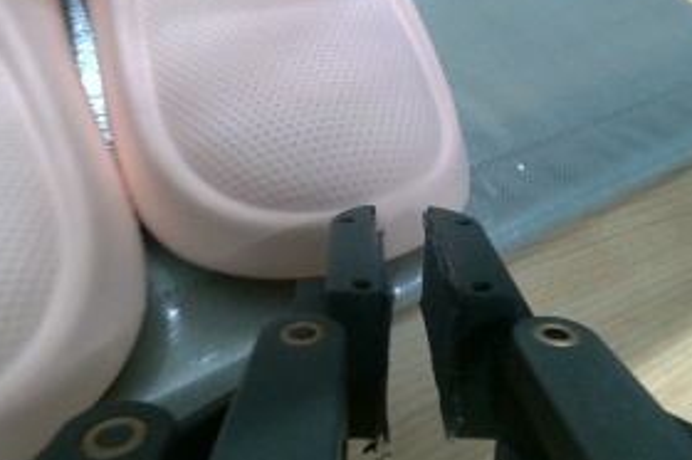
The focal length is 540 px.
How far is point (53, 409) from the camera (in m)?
0.092
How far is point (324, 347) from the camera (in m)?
0.071
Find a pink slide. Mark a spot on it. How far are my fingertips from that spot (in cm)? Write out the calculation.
Where the fingertips would meet: at (389, 239), depth ≈ 10.8 cm
Pink slide: at (275, 92), depth ≈ 12.8 cm
Forward = object depth − fingertip depth = 12.8 − 10.8 = 2.0 cm
Right of the fingertips ≈ -2.6 cm
Down from the fingertips ≈ -3.6 cm
Distance = √(forward² + right² + down²) = √(2.0² + (-2.6)² + (-3.6)²) = 4.9 cm
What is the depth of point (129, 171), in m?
0.118
